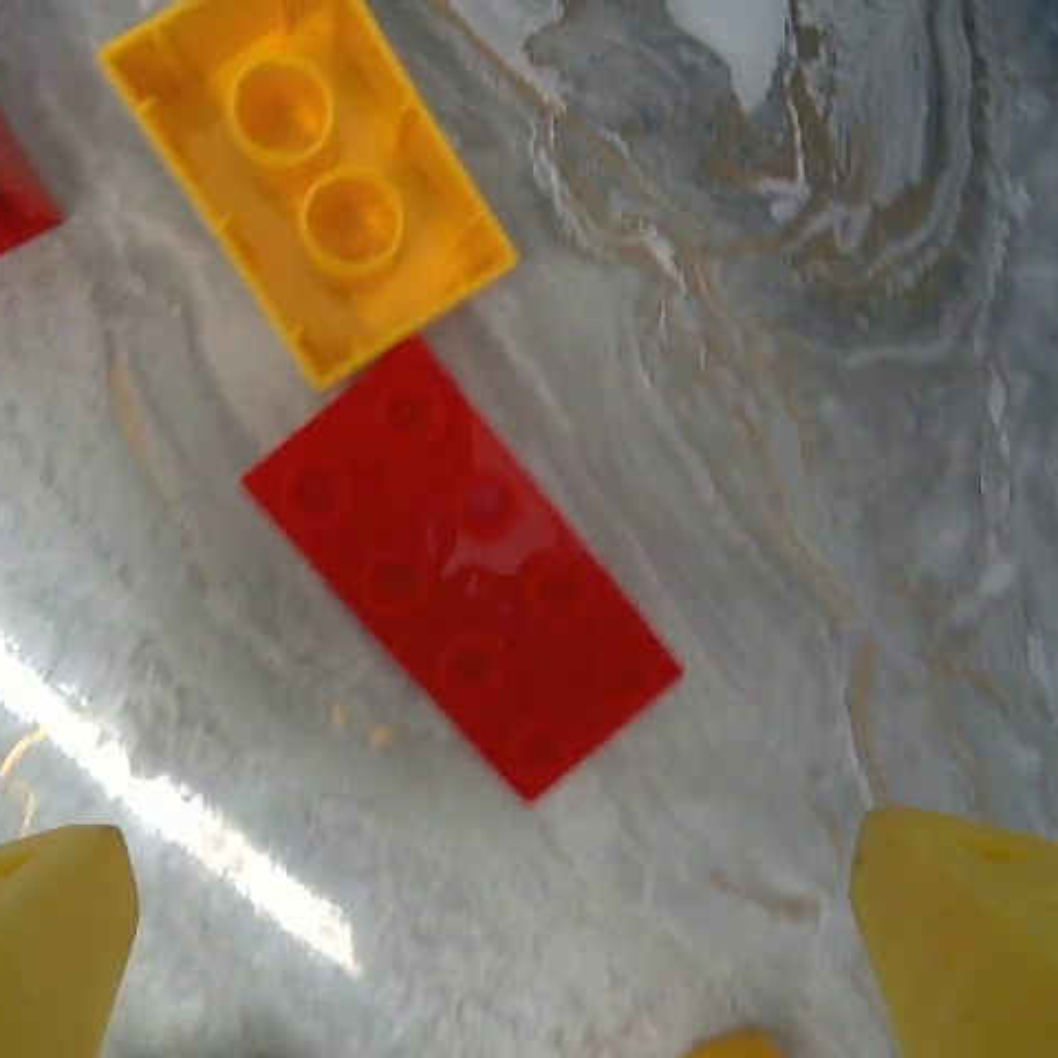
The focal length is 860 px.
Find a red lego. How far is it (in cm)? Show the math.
Location: (400, 494)
Endpoints: (328, 408), (608, 737)
Size in the image = sqrt((608 - 328)^2 + (737 - 408)^2) = 432 px
Real size ≈ 6.2 cm
Distance from the camera = focal length * real size / size in the image = 860 * 6.2 / 432 = 12.3 cm
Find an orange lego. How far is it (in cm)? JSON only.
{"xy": [283, 111], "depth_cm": 11.2}
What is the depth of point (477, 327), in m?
0.135
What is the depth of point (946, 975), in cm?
7.7
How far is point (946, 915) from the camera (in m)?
0.076
